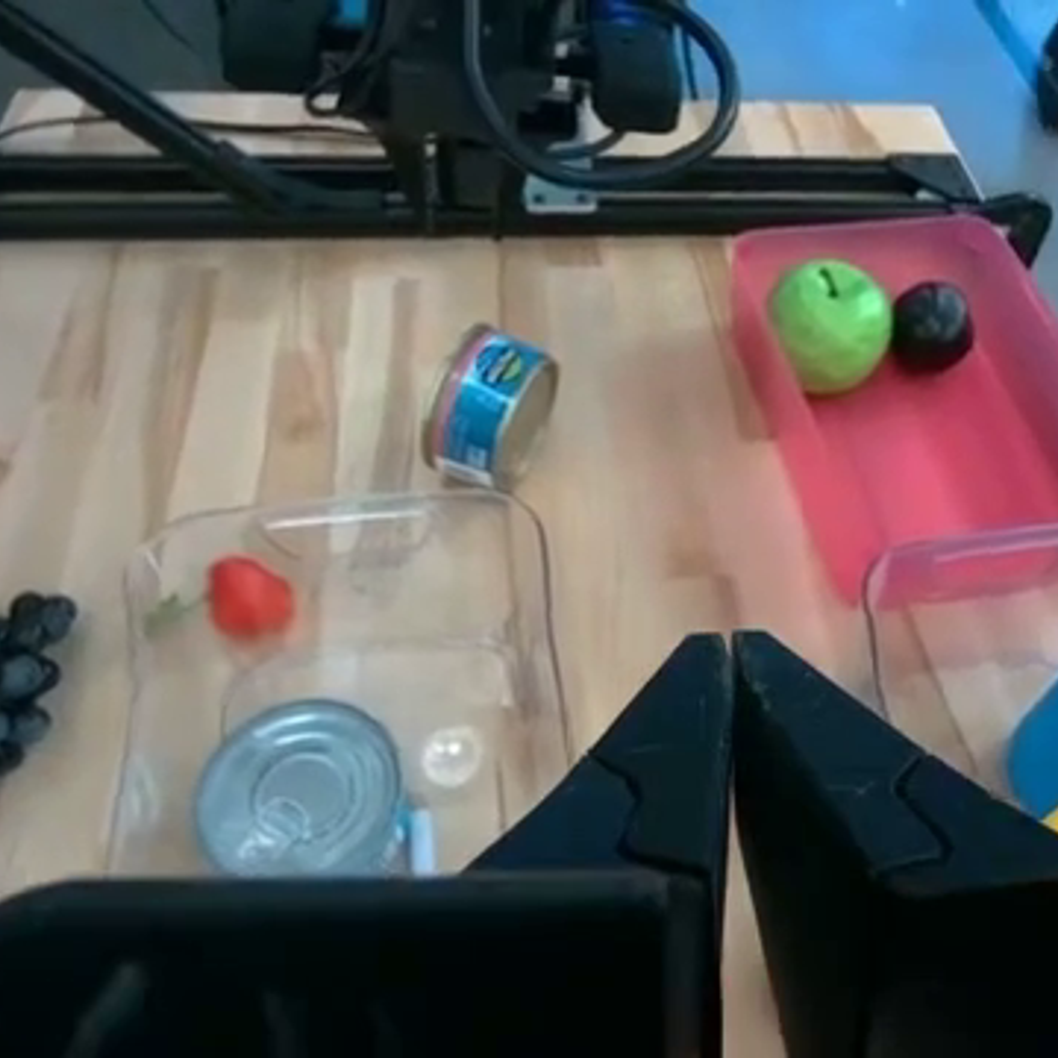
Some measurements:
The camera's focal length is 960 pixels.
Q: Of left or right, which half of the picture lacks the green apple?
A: Left
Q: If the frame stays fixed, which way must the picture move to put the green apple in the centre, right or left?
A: Left
